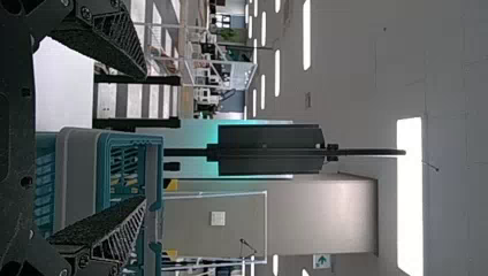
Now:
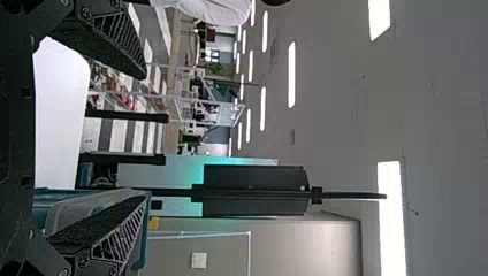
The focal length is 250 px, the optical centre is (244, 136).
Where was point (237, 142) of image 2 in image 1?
[252, 109]
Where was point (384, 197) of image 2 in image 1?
[403, 153]
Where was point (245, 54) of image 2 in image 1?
[258, 17]
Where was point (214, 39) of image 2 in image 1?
[224, 3]
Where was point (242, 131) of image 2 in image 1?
[256, 98]
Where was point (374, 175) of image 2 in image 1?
[393, 133]
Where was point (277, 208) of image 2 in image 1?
[293, 166]
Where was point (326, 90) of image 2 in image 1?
[343, 47]
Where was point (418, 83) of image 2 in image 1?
[447, 30]
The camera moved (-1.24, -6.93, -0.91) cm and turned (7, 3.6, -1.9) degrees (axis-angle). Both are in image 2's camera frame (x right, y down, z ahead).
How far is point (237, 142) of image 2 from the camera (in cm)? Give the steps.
In image 1: (252, 109)
Lens distortion: small
With the camera's turn undone = (252, 109) rotated by (-7, -3.6, 1.9) degrees = (237, 140)
Parallax in y = 140 - 142 = -2 px, too small to triangulate
Depth by eye ≈ 652.9 cm
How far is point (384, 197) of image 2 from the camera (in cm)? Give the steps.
In image 1: (403, 153)
Lens distortion: small
With the camera's turn undone = (403, 153) rotated by (-7, -3.6, 1.9) degrees = (383, 188)
Parallax in y = 188 - 197 = -9 px, too small to triangulate
Depth by eye ≈ 167.2 cm
